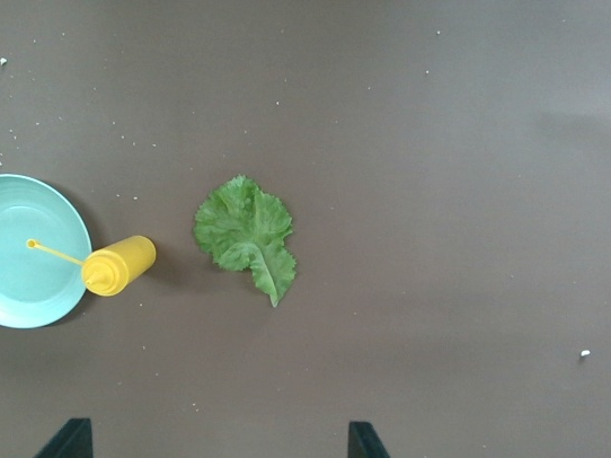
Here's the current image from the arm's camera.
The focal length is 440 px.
Q: Estimate the sideways and vertical offset of the yellow squeeze bottle from the gripper's line of sight. Give it in cm. No need to be exact.
A: 12cm left, 3cm up
Q: in gripper frame, up/down to the ruffled green lettuce leaf (cm)? No need to be exact.
A: 6cm up
Q: In the direction the gripper is pointing, how far off is the yellow squeeze bottle (cm)? No need to be exact.
A: about 27cm
Q: What is the forward (approach-axis) distance from the jaw tips to the ruffled green lettuce leaf (cm)? No need to be exact.
A: about 40cm
